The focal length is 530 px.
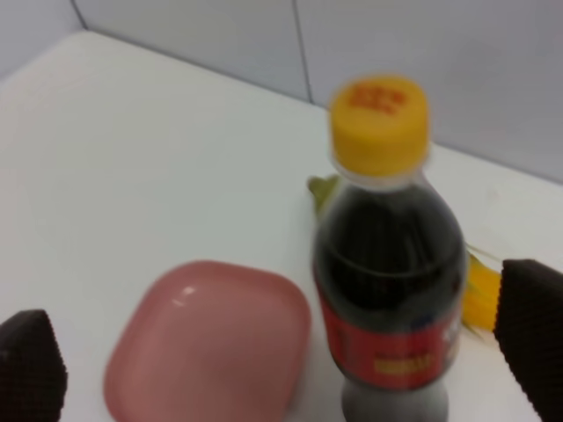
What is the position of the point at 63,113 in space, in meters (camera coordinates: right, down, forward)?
(-0.250, -0.117, 0.620)

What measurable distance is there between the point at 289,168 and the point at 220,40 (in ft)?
0.56

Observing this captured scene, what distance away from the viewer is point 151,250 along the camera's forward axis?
463 mm

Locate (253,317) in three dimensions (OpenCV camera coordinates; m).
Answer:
(-0.020, 0.079, 0.403)

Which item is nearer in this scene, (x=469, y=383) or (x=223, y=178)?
(x=469, y=383)

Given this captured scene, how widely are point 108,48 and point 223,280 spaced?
429 millimetres

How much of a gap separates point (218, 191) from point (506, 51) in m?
0.26

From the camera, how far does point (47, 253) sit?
0.48 meters

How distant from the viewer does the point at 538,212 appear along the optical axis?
1.415ft

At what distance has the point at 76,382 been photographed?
38.2 cm

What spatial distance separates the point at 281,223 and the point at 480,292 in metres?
0.18

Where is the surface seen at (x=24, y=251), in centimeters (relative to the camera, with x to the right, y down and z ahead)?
(-23.0, 3.3, 48.1)

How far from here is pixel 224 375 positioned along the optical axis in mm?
374

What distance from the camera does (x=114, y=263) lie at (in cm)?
45.7

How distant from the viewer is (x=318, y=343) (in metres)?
0.38

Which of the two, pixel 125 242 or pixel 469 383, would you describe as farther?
pixel 125 242

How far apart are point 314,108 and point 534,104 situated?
0.712ft

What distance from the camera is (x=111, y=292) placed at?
0.44 metres

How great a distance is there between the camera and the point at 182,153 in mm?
540

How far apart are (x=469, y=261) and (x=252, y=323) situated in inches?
6.38
